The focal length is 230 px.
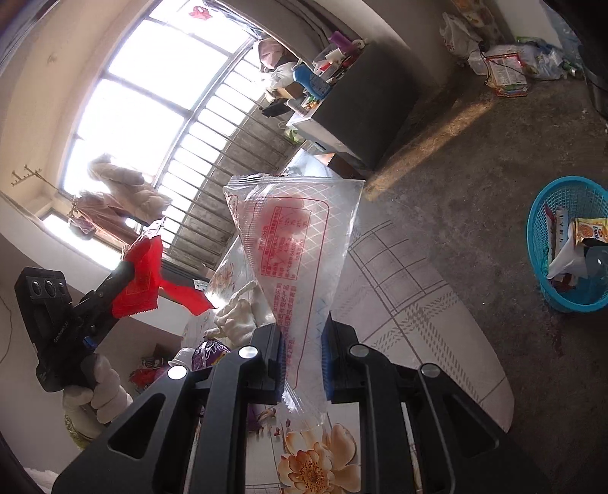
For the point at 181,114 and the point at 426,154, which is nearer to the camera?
the point at 426,154

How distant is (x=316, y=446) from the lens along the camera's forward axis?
0.524ft

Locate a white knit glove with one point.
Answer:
(99,395)

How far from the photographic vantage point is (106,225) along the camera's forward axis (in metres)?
1.506

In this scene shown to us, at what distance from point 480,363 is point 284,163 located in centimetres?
238.5

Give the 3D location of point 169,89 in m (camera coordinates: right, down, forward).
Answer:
(-1.362, -1.661, 1.672)

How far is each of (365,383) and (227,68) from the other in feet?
8.202

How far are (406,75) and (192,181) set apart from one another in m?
2.137

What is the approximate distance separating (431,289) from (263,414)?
0.241 metres

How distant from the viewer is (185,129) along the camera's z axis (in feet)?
6.131

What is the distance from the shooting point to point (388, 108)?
959mm

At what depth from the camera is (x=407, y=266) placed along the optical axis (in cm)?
19.7

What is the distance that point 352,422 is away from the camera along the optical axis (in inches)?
5.93

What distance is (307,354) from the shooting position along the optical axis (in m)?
0.097

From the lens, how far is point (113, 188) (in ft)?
4.539

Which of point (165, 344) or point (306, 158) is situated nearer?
point (306, 158)

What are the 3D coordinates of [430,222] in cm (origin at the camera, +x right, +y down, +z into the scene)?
(44.1, -10.0, 71.4)
